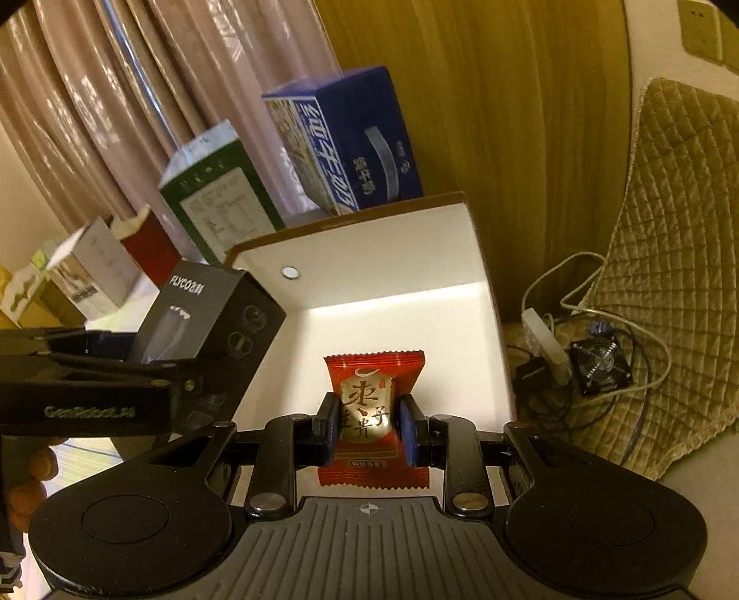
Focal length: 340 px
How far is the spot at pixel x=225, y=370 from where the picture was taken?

15.8 centimeters.

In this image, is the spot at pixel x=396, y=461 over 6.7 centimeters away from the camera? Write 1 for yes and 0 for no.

1

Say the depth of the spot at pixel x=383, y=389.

13.6 centimeters.

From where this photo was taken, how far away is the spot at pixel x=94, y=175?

116.7 centimeters.

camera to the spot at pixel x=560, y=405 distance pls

55.0 centimeters.

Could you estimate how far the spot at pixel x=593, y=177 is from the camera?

52.5 centimeters.

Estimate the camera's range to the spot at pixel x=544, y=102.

43.0 centimeters.

